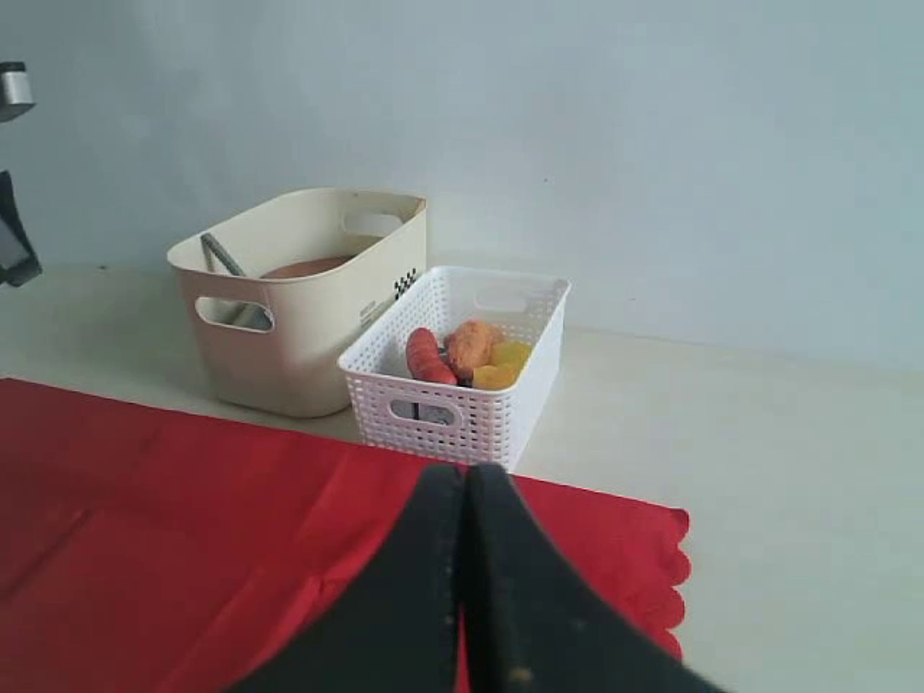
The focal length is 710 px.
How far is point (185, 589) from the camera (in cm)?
47.0
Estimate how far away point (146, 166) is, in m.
0.920
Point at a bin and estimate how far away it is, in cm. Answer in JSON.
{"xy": [305, 348], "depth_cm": 60.3}
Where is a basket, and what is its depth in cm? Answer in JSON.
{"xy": [462, 412], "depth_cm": 52.6}
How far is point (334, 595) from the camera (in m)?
0.457
